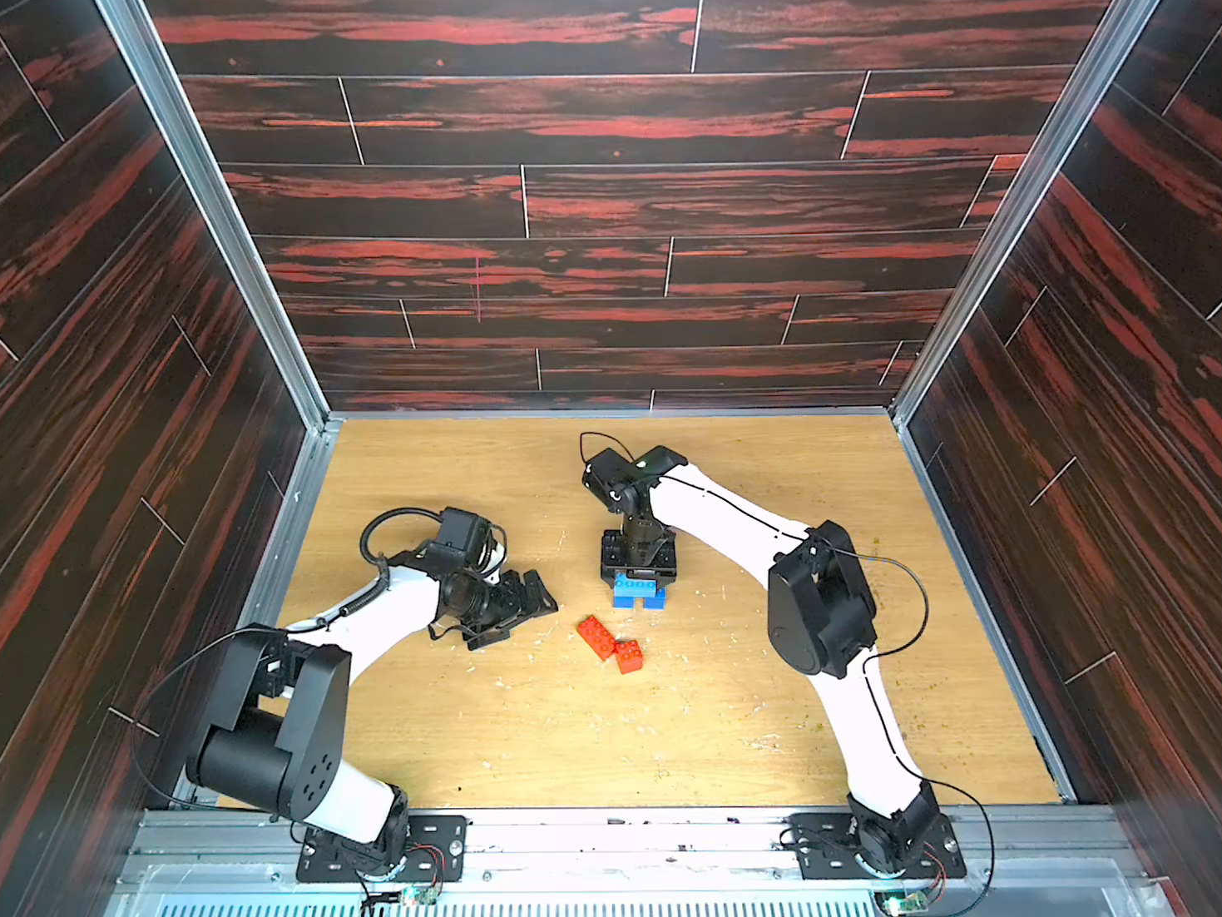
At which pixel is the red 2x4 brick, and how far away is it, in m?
(600, 641), 0.910 m
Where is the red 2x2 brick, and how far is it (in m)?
(630, 656), 0.874 m
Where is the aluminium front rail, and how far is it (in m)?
(700, 861), 0.748 m
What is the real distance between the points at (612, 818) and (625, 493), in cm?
42.8
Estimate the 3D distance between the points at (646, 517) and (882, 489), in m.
0.61
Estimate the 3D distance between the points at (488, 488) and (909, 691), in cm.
74.1
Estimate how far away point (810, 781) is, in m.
0.81
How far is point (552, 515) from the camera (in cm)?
107.4
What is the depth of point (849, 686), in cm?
59.6
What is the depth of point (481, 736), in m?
0.85
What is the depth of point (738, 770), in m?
0.82
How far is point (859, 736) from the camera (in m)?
0.62
